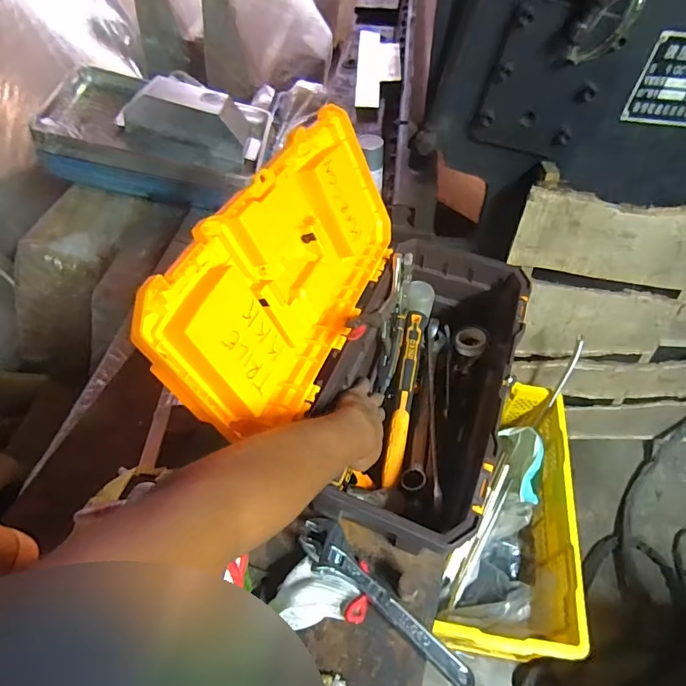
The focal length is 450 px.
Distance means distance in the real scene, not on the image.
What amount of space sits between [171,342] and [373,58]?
1516 millimetres

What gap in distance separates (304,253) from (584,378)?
3.455 ft

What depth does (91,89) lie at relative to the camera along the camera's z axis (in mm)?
1370

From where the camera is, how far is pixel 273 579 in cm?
52.2

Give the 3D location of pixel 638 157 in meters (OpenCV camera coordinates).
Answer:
(0.621, -0.387, 0.926)

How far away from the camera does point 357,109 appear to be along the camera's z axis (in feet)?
4.536

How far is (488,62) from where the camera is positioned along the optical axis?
0.818 metres

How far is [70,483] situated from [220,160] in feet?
3.365

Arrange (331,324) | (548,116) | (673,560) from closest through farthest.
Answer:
(331,324) → (548,116) → (673,560)

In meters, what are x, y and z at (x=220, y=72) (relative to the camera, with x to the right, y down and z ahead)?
(-0.502, -1.111, 1.924)

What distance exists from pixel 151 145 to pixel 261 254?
1.072 meters

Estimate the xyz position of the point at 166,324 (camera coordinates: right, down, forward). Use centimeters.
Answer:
(-15.7, -1.5, 40.8)

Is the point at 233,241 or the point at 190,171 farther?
the point at 190,171

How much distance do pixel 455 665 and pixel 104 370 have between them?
2.737 ft

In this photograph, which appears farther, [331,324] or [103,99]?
[103,99]

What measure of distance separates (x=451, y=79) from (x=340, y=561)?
2.742 ft

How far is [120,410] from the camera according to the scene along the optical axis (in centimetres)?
70.3

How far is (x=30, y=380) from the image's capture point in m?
1.434

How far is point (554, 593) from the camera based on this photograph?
3.350ft

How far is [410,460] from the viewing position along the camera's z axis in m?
0.591

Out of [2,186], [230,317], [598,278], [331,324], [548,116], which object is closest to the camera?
[230,317]

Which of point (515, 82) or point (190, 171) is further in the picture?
point (190, 171)

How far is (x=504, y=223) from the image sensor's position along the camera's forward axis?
1.047 m
